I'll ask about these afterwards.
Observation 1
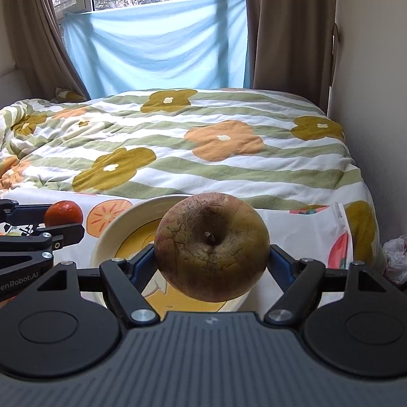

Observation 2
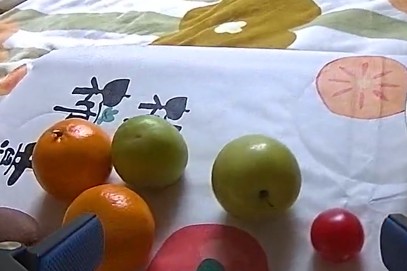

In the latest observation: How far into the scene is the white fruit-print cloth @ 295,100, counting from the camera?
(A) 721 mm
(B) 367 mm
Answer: B
